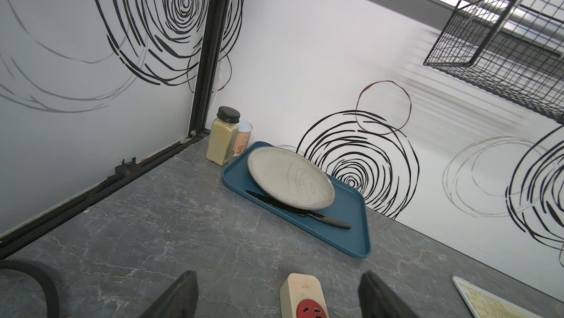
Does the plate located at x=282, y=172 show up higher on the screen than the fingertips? yes
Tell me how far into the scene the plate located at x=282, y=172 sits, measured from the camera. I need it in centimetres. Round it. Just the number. 49
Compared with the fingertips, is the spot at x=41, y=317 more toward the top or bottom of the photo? bottom
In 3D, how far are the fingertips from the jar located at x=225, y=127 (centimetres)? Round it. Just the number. 34
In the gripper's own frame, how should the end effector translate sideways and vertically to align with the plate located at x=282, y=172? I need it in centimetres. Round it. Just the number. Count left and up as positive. -1, -16
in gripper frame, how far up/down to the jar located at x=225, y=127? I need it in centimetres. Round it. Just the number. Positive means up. -5
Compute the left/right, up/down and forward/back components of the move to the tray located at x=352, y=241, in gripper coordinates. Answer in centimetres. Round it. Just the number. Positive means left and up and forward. -14, -23, 23
